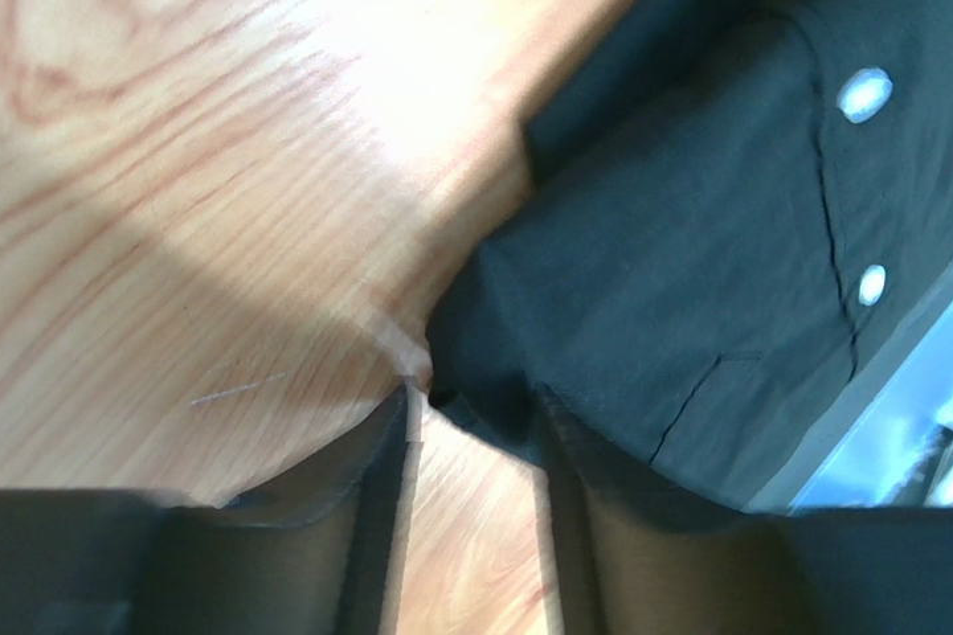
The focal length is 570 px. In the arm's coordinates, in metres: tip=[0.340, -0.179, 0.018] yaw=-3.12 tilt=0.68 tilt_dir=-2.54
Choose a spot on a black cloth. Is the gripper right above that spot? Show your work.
Black cloth: pixel (655, 296)
Where the gripper would land: (474, 392)
Offset right in the image ≈ 0.054 m
Offset up in the image ≈ 0.017 m
Image right, in the arm's axes = (cos(yaw), sin(yaw)) = (cos(-3.12), sin(-3.12)) = (-1.000, -0.022)
Image up, in the arm's axes = (-sin(yaw), cos(yaw)) = (0.022, -1.000)
Move = offset right × image right + offset up × image up = 0.054 × (-1.000, -0.022) + 0.017 × (0.022, -1.000) = (-0.054, -0.018) m
Goal = tip + move = (0.340, -0.179) + (-0.054, -0.018) = (0.286, -0.197) m
Length of the move = √((-0.054)² + (-0.018)²) = 0.057 m
Lined up (within 0.02 m)? 0.057 ≥ 0.02, so no
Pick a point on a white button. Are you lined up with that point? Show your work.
White button: pixel (867, 91)
Where the gripper would land: (474, 392)
Offset right in the image ≈ 0.122 m
Offset up in the image ≈ 0.067 m
Image right, in the arm's axes = (cos(yaw), sin(yaw)) = (cos(-3.12), sin(-3.12)) = (-1.000, -0.022)
Image up, in the arm's axes = (-sin(yaw), cos(yaw)) = (0.022, -1.000)
Move = offset right × image right + offset up × image up = 0.122 × (-1.000, -0.022) + 0.067 × (0.022, -1.000) = (-0.121, -0.070) m
Goal = tip + move = (0.340, -0.179) + (-0.121, -0.070) = (0.219, -0.249) m
Length of the move = √((-0.121)² + (-0.070)²) = 0.140 m
Lined up (within 0.02 m)? 0.140 ≥ 0.02, so no
